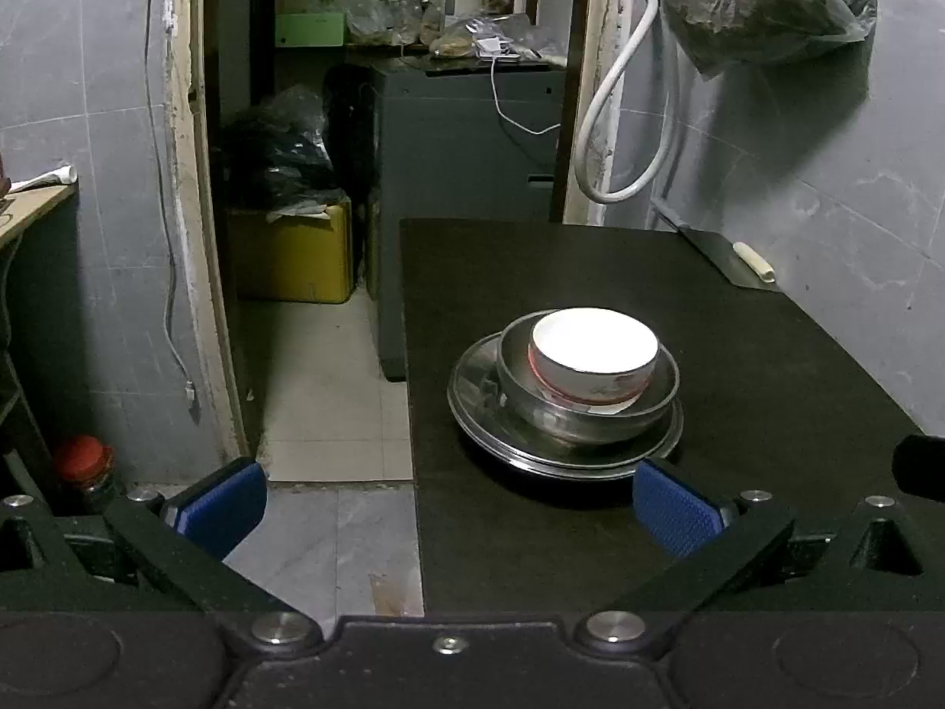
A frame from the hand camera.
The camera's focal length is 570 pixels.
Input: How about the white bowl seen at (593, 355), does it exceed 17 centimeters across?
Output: No
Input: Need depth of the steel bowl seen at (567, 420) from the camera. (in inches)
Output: About 13.6 inches
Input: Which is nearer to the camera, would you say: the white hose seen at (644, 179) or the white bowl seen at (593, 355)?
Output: The white bowl
